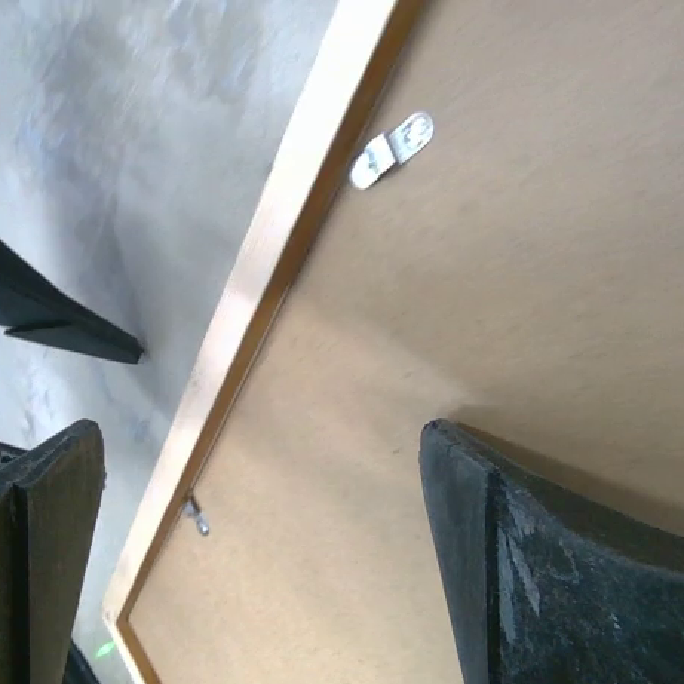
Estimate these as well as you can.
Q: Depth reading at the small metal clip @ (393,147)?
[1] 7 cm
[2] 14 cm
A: 2
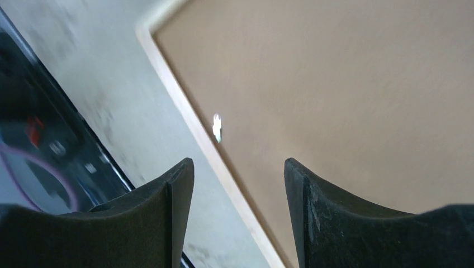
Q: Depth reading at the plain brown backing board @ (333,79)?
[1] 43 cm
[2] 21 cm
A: 2
